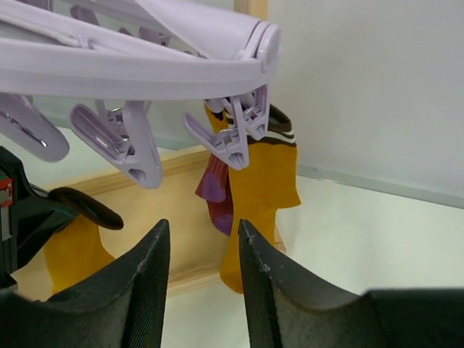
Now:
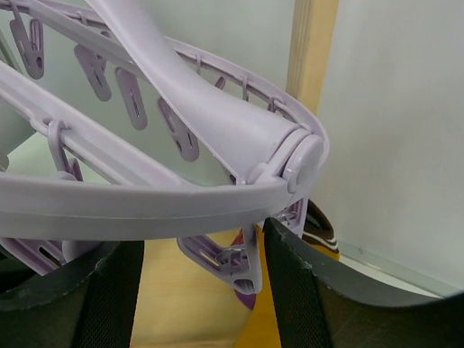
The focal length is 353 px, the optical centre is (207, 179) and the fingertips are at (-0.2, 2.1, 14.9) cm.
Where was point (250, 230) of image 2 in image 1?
[239, 106]
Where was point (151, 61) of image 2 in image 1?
out of view
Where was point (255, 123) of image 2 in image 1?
[229, 21]
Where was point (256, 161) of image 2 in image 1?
[235, 50]
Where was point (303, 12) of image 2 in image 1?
out of view
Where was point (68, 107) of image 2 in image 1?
[87, 25]
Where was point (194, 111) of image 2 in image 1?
[178, 20]
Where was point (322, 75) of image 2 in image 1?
out of view
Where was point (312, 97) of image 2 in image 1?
[261, 14]
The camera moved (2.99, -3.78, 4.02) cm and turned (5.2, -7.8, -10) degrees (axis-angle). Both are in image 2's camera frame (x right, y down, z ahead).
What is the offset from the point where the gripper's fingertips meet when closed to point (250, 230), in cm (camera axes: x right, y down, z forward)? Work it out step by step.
Match in image 1: (239, 106)
Lens distortion: small
With the camera's turn undone = (239, 106) rotated by (-5.2, 7.8, 10) degrees = (297, 148)
Parallax in y = 148 - 230 = -82 px
Pixels from centre = 148 - 179 = -31 px
Depth = (focal length · move down - pixels from centre · move ahead) / parallax = (353 · (-3.78) - (-31) · 4.02) / (-82) = (-1334.34 - (-124.62)) / (-82) = -1209.72 / (-82) = 14.8 cm
Right of the camera = (x - centre x) · depth / focal length = (250 - 207) · 14.8 / 353 = 1.8 cm
Down from the camera = (y - centre y) · depth / focal length = (230 - 179) · 14.8 / 353 = 2.1 cm
From the fingertips = (right, down, depth) - fingertips = (1.8, 2.1, 14.8) - (-0.2, 2.1, 14.9) = (2.0, 0.0, -0.1) cm
Between the fingers? yes
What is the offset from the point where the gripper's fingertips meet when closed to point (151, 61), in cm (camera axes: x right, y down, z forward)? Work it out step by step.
Match in image 1: out of view, so can't triangulate
Estimated depth ≈ 15.7 cm
Right of the camera = (x - centre x) · depth / focal length = (151 - 207) · 15.7 / 353 = -2.5 cm
Down from the camera = (y - centre y) · depth / focal length = (61 - 179) · 15.7 / 353 = -5.2 cm
From the fingertips = (right, down, depth) - fingertips = (-2.5, -5.2, 15.7) - (-0.2, 2.1, 14.9) = (-2.3, -7.3, 0.8) cm
Between the fingers? no
